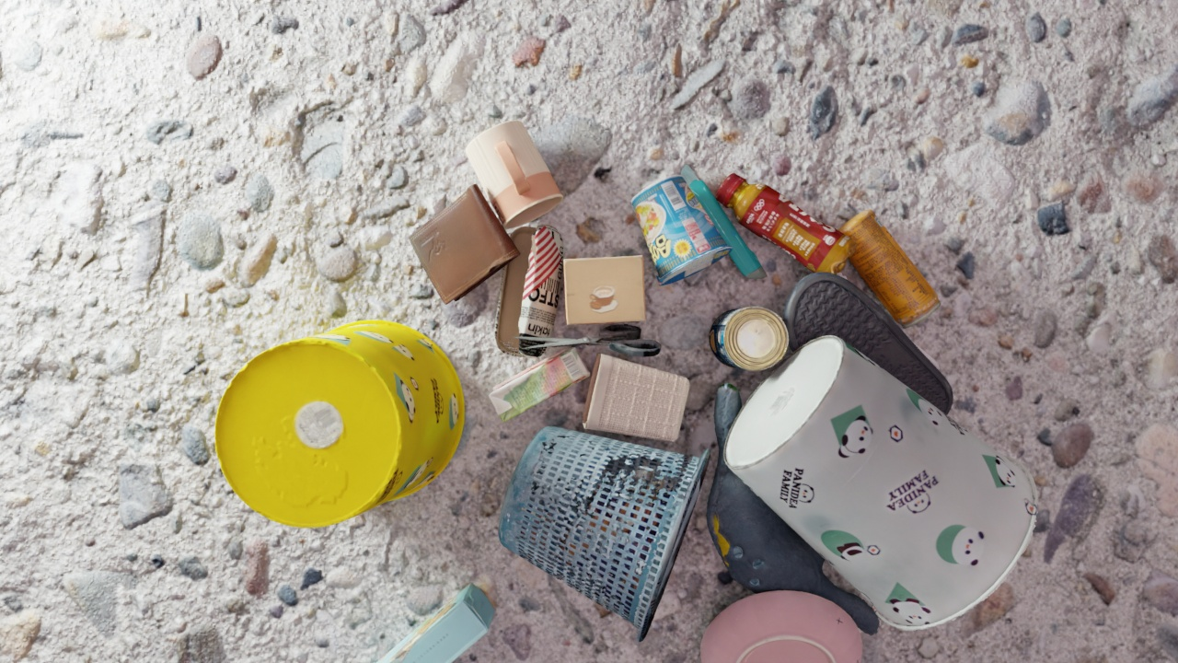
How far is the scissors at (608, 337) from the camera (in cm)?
99.6
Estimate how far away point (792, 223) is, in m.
0.992
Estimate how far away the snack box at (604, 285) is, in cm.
101.5
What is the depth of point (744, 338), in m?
0.969
